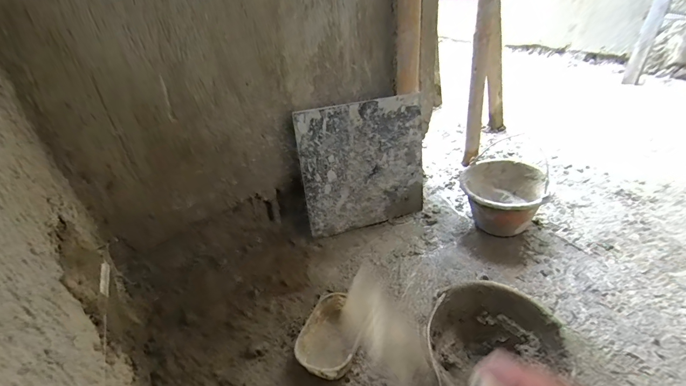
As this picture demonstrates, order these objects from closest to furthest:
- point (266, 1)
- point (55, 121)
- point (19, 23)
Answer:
point (19, 23) → point (55, 121) → point (266, 1)

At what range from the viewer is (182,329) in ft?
2.81

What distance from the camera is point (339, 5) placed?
0.92 meters

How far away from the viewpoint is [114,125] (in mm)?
767

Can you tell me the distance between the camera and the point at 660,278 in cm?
89.6

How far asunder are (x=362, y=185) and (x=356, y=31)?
449mm

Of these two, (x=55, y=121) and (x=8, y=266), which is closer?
(x=8, y=266)

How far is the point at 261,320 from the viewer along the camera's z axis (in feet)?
2.87

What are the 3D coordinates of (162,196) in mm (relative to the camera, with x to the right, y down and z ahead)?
(-459, 9, 883)

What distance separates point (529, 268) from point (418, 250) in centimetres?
30.0

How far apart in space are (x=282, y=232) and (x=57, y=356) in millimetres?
715

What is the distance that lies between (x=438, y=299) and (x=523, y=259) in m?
0.45

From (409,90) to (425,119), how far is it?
0.25 meters

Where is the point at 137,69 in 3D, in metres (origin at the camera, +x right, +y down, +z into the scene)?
(-0.442, -0.267, 0.747)

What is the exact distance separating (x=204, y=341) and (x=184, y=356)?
1.98 inches

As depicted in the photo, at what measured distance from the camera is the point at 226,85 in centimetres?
85.5

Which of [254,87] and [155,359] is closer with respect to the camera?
[155,359]

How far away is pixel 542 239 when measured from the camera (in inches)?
41.28

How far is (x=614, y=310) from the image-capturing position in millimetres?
818

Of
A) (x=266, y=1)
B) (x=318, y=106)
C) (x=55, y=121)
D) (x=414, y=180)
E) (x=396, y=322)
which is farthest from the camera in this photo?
(x=414, y=180)

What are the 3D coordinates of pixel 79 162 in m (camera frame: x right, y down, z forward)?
(-0.578, -0.067, 0.760)

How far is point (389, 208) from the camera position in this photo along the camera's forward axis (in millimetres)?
1159

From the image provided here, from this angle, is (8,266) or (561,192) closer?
(8,266)
